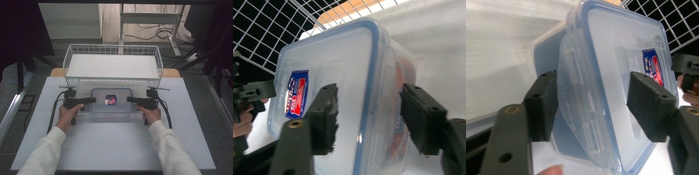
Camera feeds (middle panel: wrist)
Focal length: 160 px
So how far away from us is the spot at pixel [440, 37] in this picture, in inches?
6.2 in

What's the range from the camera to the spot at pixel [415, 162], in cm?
13.4 cm

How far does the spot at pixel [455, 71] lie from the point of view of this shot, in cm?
13.4 cm

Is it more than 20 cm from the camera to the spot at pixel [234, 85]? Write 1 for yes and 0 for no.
1

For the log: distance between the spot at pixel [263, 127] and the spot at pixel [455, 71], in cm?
42.4 cm

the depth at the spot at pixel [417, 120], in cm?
7.6 cm

